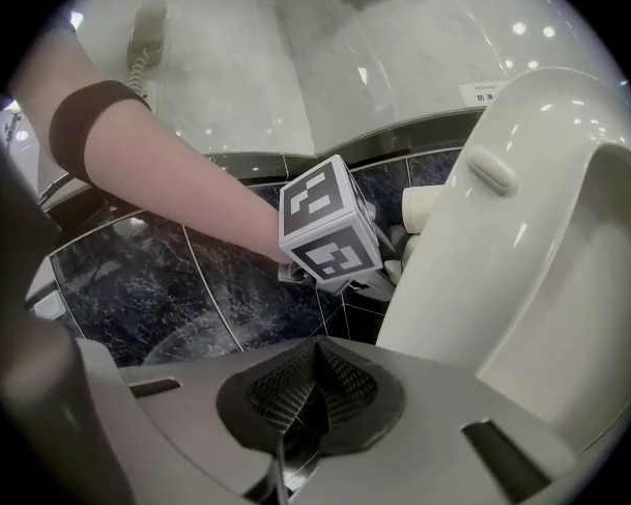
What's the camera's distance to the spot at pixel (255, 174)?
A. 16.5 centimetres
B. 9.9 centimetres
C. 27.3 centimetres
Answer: C
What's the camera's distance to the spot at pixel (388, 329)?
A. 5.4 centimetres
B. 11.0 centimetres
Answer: B
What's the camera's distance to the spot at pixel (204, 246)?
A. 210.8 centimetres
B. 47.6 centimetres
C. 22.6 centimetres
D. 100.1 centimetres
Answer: C
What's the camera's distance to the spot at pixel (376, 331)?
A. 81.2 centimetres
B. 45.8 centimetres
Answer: B
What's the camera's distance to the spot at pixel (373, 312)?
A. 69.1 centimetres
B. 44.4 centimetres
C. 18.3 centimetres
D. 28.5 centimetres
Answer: B
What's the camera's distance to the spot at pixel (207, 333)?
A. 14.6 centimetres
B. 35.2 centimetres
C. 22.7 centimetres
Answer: C
